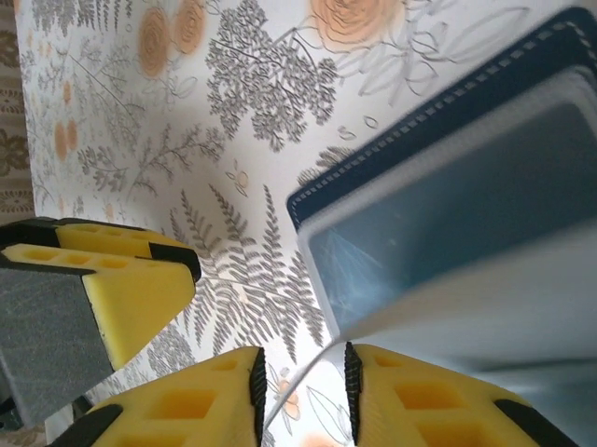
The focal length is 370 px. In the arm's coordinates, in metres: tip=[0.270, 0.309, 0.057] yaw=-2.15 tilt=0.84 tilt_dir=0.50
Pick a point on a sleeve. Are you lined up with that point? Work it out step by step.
Sleeve: at (448, 200)
Where the gripper would land if it went straight down: (389, 320)
Error right in the picture ≈ 0.021 m
Error up in the picture ≈ 0.040 m
Picture right, in the arm's axes = (cos(yaw), sin(yaw)) = (cos(-2.15), sin(-2.15)) = (-0.547, -0.837)
Picture up, in the arm's axes = (-sin(yaw), cos(yaw)) = (0.837, -0.547)
Move = error right × picture right + error up × picture up = 0.021 × (-0.547, -0.837) + 0.040 × (0.837, -0.547) = (0.022, -0.039) m
Goal = tip + move = (0.270, 0.309) + (0.022, -0.039) = (0.292, 0.270) m
Distance to move = √(0.022² + (-0.039)²) = 0.045 m
Lined up (within 0.02 m)? 0.045 ≥ 0.02, so no
